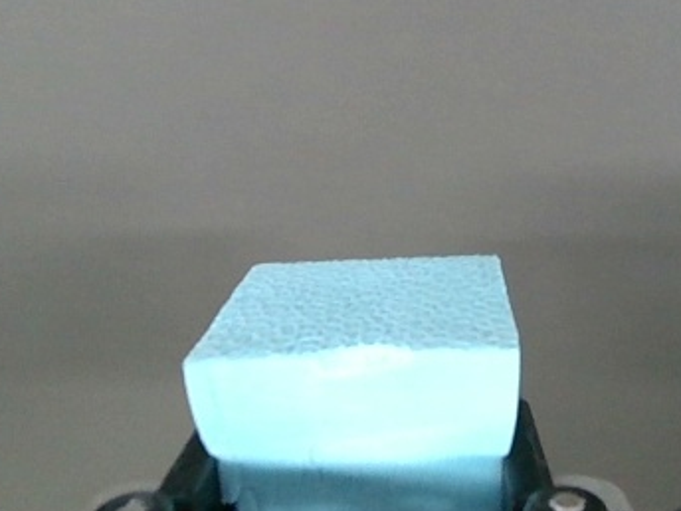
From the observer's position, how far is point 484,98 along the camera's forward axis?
0.347 m

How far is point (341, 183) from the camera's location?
0.368 m

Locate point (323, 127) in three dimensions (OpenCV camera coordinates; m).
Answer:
(-0.008, -0.060, 0.360)

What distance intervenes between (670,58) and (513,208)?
0.100m

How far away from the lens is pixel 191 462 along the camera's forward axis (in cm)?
14.0

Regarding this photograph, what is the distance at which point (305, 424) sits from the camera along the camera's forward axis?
133mm

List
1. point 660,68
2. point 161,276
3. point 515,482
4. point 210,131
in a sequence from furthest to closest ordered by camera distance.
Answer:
point 161,276, point 210,131, point 660,68, point 515,482

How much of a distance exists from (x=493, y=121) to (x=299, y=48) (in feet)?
0.315

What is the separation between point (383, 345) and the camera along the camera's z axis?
128mm

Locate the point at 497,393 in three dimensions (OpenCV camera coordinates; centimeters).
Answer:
(2.6, 2.3, 12.8)

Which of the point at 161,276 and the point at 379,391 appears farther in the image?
the point at 161,276

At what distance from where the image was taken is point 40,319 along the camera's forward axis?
40.8 centimetres

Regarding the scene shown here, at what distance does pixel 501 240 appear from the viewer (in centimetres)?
36.9

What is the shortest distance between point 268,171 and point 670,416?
24.0cm

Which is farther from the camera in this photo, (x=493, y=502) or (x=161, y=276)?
(x=161, y=276)

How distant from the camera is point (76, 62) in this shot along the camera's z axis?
0.363 metres

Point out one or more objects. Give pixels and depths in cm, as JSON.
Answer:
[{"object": "blue block", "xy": [357, 383], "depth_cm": 12.9}]

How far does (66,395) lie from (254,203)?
0.146 m
